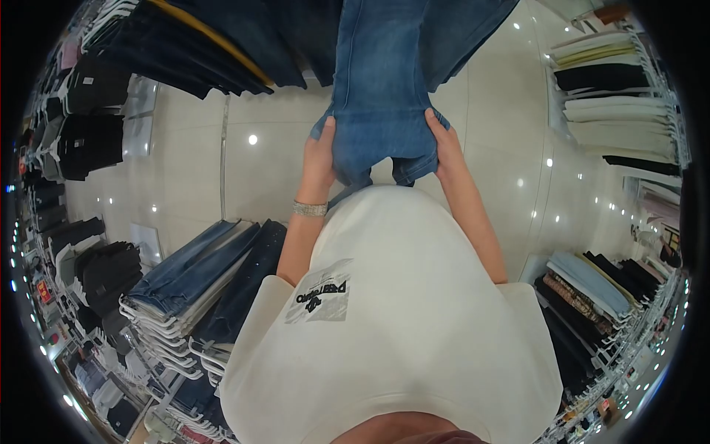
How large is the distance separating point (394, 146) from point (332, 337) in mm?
312

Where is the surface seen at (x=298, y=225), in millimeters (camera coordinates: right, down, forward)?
(-101, 13, 408)

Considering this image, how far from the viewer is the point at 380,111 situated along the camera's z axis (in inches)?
15.03

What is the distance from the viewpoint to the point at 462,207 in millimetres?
383

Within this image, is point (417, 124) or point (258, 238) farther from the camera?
point (258, 238)

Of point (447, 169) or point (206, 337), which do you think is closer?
point (447, 169)

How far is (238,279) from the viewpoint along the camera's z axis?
0.826m

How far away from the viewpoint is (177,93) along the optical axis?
1.317 meters

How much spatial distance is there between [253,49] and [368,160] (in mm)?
739

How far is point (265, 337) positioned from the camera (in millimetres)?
225

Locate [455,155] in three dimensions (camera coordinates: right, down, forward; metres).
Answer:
(0.182, -0.112, 0.366)

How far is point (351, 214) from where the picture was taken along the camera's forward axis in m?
0.375

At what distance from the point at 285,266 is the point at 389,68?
56.1 centimetres

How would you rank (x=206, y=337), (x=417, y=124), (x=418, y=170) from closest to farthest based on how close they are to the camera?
(x=417, y=124), (x=418, y=170), (x=206, y=337)

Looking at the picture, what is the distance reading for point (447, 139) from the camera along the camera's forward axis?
364 mm

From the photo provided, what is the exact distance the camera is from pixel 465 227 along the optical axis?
387 mm

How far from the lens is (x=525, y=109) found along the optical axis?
120.5 centimetres

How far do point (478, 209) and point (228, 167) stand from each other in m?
1.659

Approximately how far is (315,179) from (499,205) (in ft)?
5.284

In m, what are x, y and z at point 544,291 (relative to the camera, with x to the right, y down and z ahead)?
(1.694, 0.649, 1.399)

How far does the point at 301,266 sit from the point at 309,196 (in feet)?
0.425

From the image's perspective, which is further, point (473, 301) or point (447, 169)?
point (447, 169)

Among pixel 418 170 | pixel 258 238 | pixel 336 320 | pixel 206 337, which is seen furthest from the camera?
pixel 258 238
